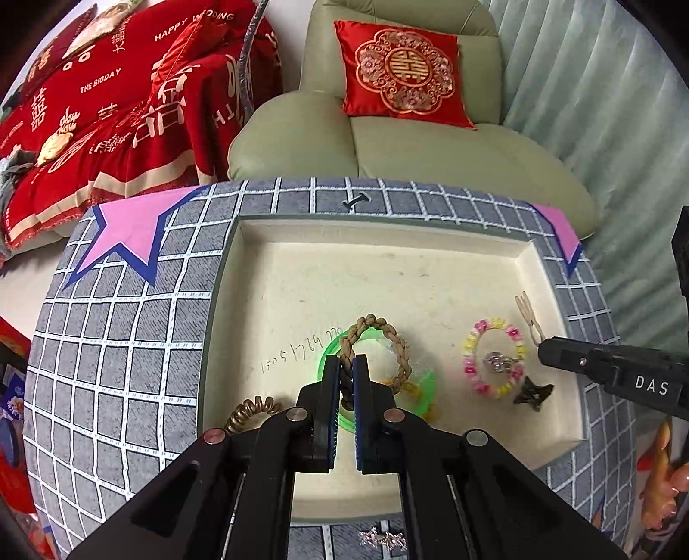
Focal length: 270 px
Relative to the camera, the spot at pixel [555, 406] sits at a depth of 17.2 centimeters.
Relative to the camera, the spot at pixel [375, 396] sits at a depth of 9.0 centimeters.
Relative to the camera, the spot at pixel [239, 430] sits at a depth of 13.6 centimeters.
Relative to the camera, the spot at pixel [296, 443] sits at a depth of 7.0 centimeters.
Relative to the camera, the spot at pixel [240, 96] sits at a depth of 46.5 centimeters.
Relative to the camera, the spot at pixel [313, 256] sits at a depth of 21.7 centimeters.
